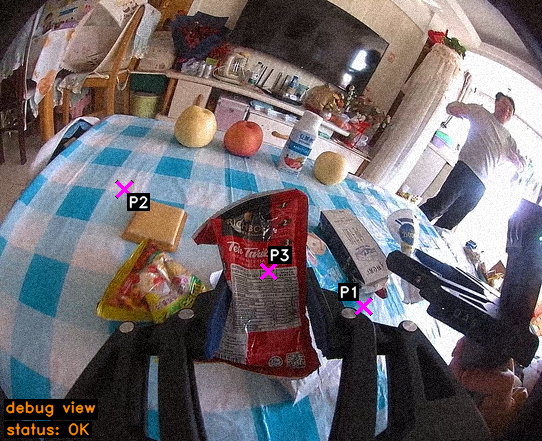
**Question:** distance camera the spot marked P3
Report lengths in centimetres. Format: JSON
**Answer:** {"answer_cm": 11.2}

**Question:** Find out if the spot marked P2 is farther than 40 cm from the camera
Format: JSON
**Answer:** {"answer": false}

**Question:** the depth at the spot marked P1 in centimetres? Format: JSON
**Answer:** {"answer_cm": 24.1}

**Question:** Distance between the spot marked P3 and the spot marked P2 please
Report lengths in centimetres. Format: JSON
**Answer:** {"answer_cm": 22.7}

